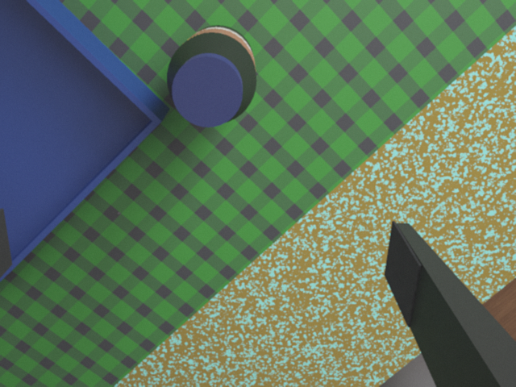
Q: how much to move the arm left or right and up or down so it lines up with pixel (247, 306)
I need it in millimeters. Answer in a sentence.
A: The sideways and vertical offset from the gripper's axis to pixel (247, 306) is 10 millimetres right and 153 millimetres down.
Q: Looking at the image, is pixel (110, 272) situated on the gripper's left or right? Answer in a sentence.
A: From the hand's current position, pixel (110, 272) is to the left.
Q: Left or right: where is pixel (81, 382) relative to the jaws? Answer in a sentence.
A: Horizontally, pixel (81, 382) is offset from the gripper to the left.
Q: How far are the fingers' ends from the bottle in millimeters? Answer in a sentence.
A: Right now, the bottle is 96 millimetres from the gripper tips.
